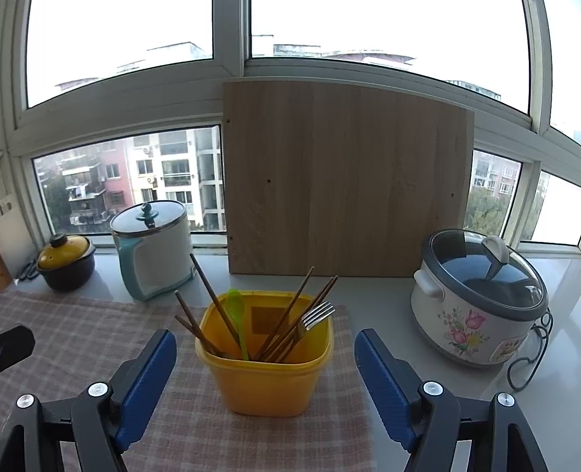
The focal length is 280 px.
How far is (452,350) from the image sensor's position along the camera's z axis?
371mm

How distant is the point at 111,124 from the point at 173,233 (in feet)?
1.033

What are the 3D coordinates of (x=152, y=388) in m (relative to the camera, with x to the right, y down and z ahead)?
(-0.050, 0.055, 0.081)

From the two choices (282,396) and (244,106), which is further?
(244,106)

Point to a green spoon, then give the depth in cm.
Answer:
(237,315), 33.4 cm

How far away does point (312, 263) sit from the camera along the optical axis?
603 millimetres

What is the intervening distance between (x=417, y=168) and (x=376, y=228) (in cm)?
16.0

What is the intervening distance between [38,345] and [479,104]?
3.839 feet

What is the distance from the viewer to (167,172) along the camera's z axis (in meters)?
0.648

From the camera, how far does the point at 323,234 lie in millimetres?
581

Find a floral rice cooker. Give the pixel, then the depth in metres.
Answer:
(477, 305), 0.320 metres

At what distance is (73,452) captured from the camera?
200 millimetres

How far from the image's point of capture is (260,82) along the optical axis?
0.479 m

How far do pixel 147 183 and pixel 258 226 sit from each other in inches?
13.37

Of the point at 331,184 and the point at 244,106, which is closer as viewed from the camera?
the point at 244,106

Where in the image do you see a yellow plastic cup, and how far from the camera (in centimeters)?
(271,378), 25.1 centimeters

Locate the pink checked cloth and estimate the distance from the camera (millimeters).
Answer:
(253, 464), 249 millimeters

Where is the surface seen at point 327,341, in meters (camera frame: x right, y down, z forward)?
(0.040, 0.108, 0.272)

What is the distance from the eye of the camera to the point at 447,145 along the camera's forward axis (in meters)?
0.518

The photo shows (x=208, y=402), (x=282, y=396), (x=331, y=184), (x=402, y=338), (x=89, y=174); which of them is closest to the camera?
(x=282, y=396)

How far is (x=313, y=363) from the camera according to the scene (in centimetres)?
24.7

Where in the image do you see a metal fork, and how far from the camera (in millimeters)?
(314, 315), 309 millimeters
